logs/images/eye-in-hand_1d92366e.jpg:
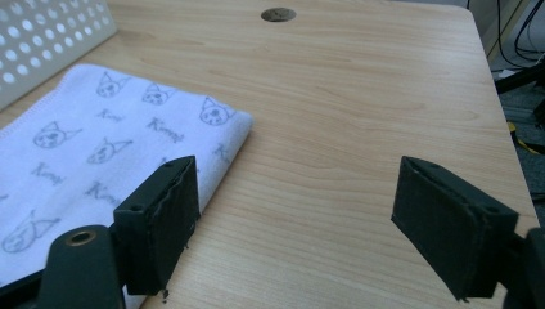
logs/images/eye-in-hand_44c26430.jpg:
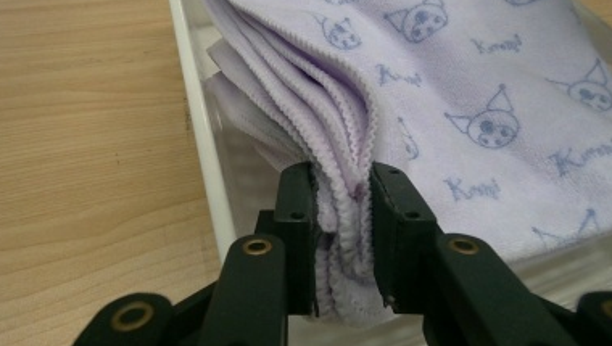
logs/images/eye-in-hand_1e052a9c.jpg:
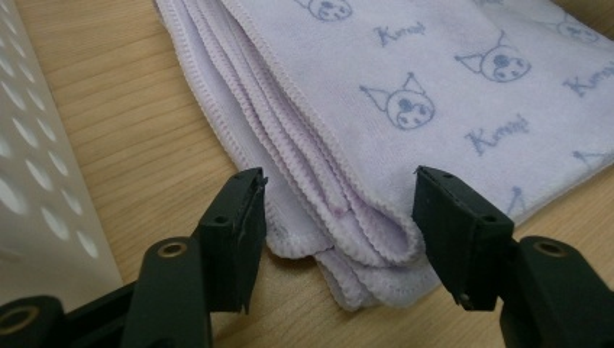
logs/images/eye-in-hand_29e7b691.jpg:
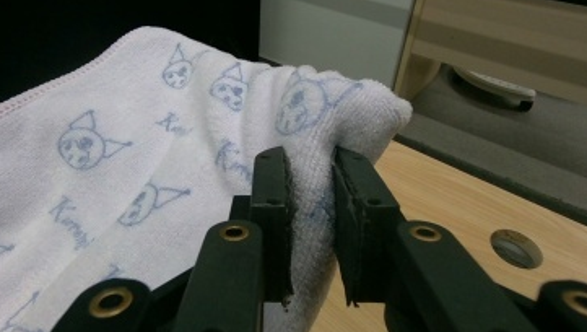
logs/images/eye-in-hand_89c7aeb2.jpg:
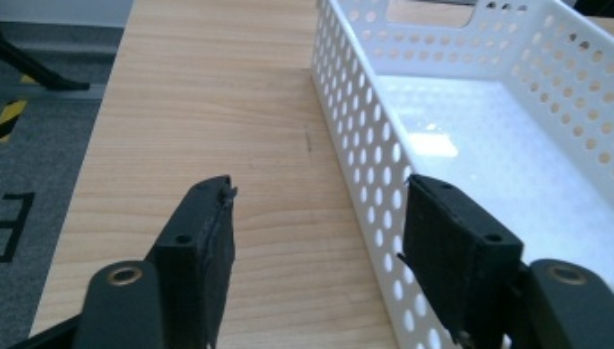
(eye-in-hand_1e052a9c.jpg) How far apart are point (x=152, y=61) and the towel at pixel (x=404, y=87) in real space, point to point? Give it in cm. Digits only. 11.9
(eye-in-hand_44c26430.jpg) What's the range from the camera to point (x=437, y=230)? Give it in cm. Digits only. 7.6
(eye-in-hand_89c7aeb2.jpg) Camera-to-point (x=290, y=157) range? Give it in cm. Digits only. 27.5
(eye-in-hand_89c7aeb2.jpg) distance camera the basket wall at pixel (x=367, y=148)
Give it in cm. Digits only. 22.0
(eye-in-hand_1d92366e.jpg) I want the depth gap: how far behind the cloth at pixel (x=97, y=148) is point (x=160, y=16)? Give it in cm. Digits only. 21.3
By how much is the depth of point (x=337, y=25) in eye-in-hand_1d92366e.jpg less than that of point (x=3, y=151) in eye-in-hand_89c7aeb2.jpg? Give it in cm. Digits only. 61.6
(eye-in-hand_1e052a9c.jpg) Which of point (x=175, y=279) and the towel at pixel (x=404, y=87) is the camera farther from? towel at pixel (x=404, y=87)
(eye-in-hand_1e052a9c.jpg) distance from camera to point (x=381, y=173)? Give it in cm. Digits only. 9.5
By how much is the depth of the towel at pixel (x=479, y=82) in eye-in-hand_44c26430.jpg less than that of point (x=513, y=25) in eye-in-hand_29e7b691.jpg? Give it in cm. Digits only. 98.4
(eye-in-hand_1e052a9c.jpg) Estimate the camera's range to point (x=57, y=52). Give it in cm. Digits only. 14.8
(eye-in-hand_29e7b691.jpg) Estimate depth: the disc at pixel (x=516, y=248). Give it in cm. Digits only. 38.3
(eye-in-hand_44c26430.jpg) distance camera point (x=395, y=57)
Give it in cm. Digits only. 16.6
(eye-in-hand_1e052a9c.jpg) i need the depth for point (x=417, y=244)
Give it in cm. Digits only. 8.6
